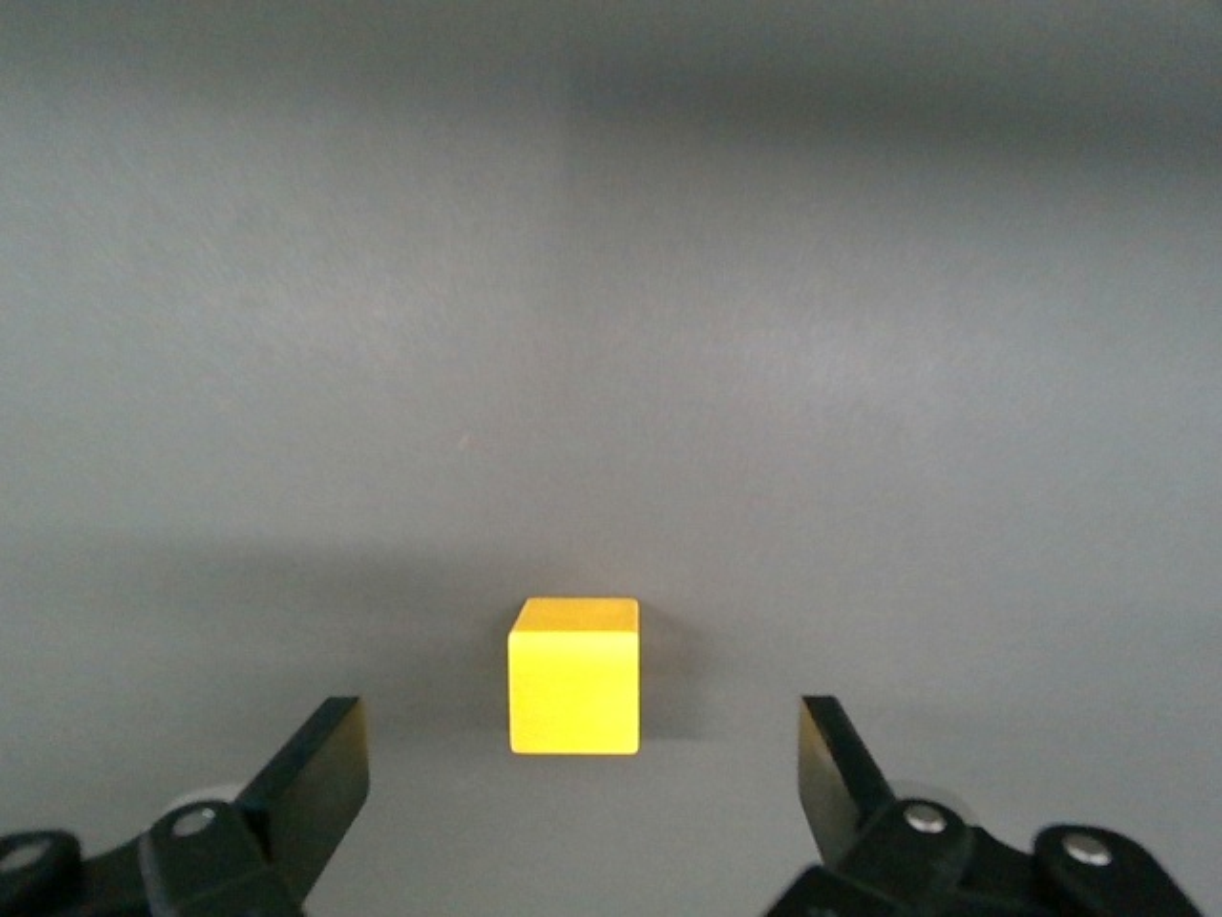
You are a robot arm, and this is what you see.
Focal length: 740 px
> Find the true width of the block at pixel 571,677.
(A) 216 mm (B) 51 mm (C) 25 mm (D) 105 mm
B
